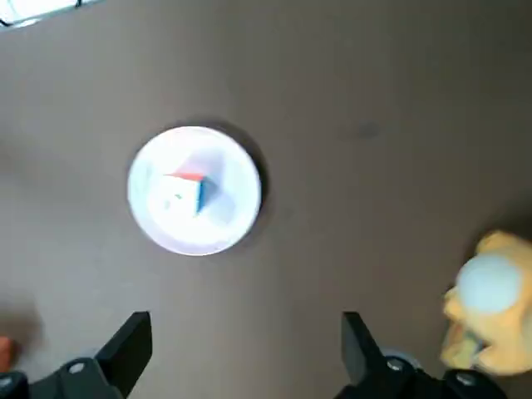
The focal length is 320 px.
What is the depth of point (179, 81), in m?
0.447
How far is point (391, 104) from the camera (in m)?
0.452
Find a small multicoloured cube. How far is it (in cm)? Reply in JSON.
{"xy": [187, 192], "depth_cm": 42.4}
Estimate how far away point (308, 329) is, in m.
0.513
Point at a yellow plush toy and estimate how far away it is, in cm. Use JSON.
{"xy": [491, 307], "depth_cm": 38.7}
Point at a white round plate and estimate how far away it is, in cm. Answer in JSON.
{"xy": [233, 220], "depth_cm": 47.2}
